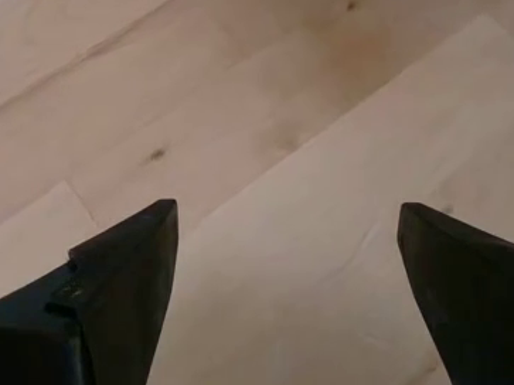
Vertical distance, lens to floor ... 18 centimeters
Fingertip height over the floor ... 7 centimeters
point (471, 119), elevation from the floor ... 0 centimeters
